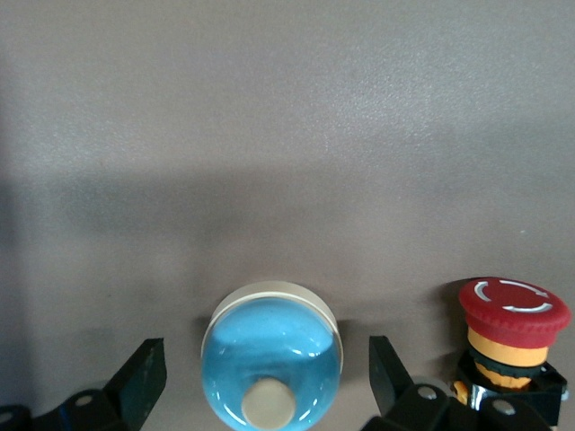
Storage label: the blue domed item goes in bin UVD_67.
[request] How far is the spot at pixel (75, 58) from where the picture was taken? Answer in a sentence.
[reply] That's 14.2 cm.
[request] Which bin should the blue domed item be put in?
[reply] It should go in bin UVD_67.
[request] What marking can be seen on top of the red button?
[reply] White curved arrows
[request] Is the bell @ (271, 364) farther from the camera than the spot at pixel (96, 321), or is it the other way around? Tell me briefly.
[reply] The spot at pixel (96, 321).
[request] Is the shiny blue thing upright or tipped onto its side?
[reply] It is sitting upright.
[request] Say the depth of the spot at pixel (294, 162). Tell me briefly.
[reply] 15.0 cm from the camera.
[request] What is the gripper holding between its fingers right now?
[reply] Nothing
[request] i need the depth for the red push button @ (512, 328)
Answer in a sentence.
[reply] I'd say 12.8 cm.
